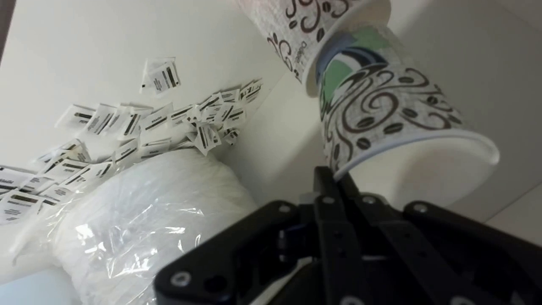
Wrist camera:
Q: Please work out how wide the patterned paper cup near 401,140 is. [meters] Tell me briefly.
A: roughly 0.068 m
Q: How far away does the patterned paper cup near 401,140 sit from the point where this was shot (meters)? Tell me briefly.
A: Depth: 0.129 m.
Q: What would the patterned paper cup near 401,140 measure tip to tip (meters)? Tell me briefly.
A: 0.117 m or so.
